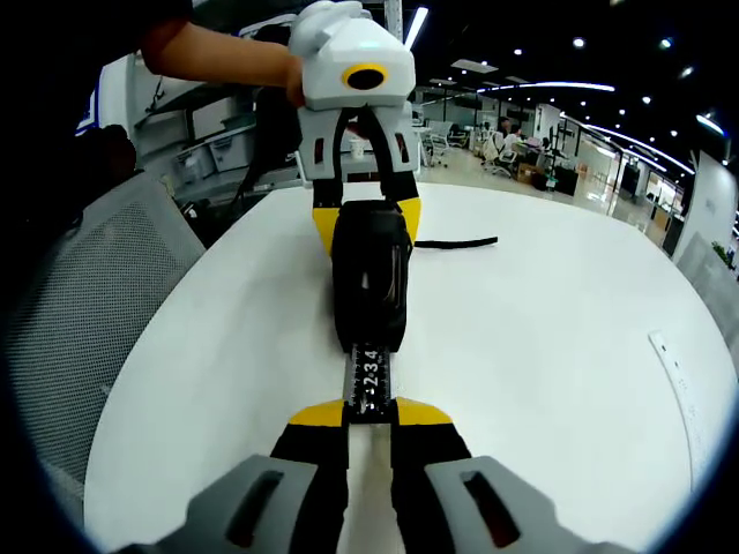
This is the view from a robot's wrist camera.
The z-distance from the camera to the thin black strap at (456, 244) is 272 mm.
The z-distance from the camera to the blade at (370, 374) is 132 mm.
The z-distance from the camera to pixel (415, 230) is 187 mm.
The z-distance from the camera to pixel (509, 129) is 4190 mm.
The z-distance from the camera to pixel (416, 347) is 168 mm.
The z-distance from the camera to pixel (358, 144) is 953 mm.
